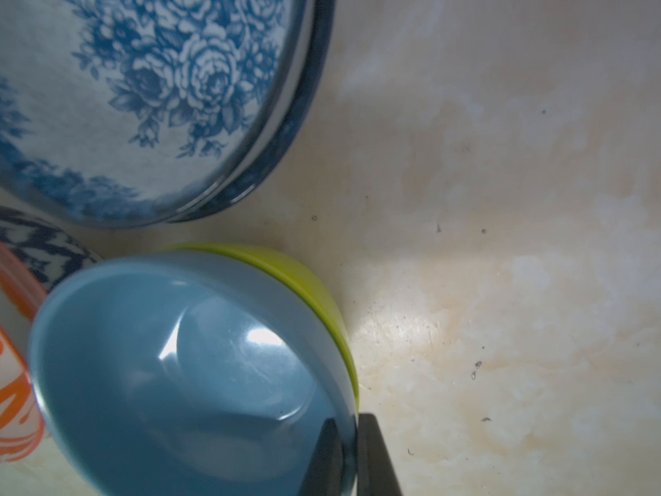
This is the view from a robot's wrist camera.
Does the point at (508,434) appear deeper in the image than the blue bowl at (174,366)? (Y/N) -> Y
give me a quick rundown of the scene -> Several dishes are grouped on the left side of a beige, marbled surface, including a plain blue bowl with a lime green piece under it and blue-and-white floral dishes above. An orange-and-white patterned item is cut off at the left edge. The right side of the surface is clear apart from small dark specks, and the dark gripper tips show at the bottom.
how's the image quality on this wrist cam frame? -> It's a bit dim and soft, with bright glare spots inside one of the dishes.
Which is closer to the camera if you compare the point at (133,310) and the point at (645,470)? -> point at (133,310)
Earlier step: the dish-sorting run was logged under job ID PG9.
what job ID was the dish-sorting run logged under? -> Job ID PG9
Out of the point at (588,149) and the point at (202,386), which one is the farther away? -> point at (202,386)
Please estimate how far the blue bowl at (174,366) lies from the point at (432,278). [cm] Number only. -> 12.8
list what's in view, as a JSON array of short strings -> ["plain blue bowl", "lime green dish under the blue bowl", "blue-and-white floral dishes", "dark blue-and-white patterned item", "orange-and-white patterned item", "beige marbled surface", "dark gripper tips"]
